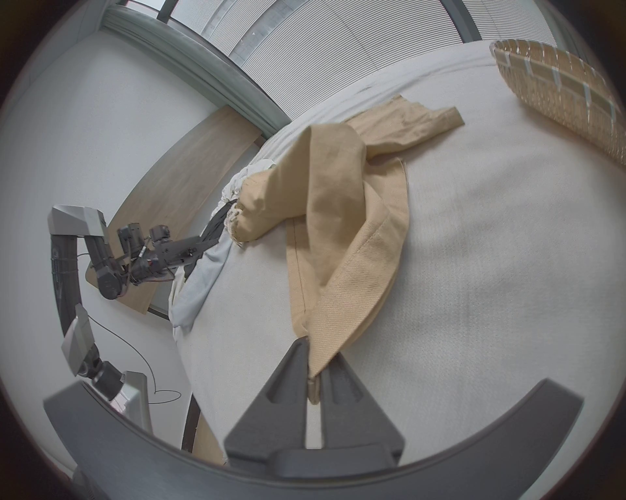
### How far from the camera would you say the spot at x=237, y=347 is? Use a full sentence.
Seen from the camera, the spot at x=237, y=347 lies at a depth of 194 millimetres.

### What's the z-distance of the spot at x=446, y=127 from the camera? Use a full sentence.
Relative to the camera, the spot at x=446, y=127 sits at a depth of 133 millimetres.

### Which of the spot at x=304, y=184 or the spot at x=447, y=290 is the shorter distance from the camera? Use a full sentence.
From the camera's viewpoint, the closer of the spot at x=304, y=184 and the spot at x=447, y=290 is the spot at x=447, y=290.

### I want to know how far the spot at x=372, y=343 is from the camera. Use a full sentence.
The spot at x=372, y=343 has a depth from the camera of 104 millimetres.

